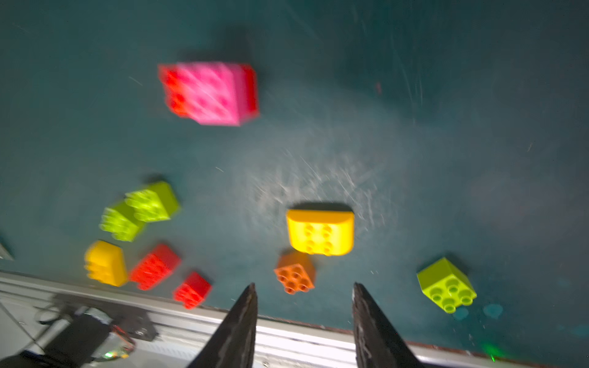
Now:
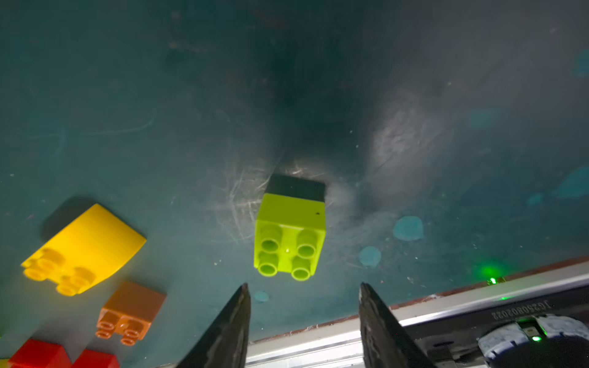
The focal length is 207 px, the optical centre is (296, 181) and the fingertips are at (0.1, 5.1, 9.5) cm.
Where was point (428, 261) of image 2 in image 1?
[487, 331]
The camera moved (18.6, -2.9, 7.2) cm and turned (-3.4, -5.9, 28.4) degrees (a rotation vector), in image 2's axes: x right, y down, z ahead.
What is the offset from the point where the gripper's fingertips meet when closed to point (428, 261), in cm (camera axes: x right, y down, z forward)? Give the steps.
In image 1: (487, 331)
Lens distortion: small
Corrected for the turn = (487, 331) rotated by (3.4, 5.9, -28.4) degrees = (577, 208)
Disparity in x = 577 - 428 = 149 px
Pixels from centre = 577 - 296 = 281 px
Depth = (focal length × move right - pixels from centre × move ahead) / disparity = (207 × 18.6 - 281 × 7.2) / 149 = (3850.2 - 2023.2) / 149 = 1827 / 149 = 12.3 cm
Right of the camera ≈ 7.8 cm
Down from the camera ≈ 4.5 cm
Offset = (right, down, depth) - fingertips = (7.8, 4.5, 12.3) - (0.1, 5.1, 9.5) = (7.7, -0.6, 2.8) cm
Would the fingertips close on that exact spot? no
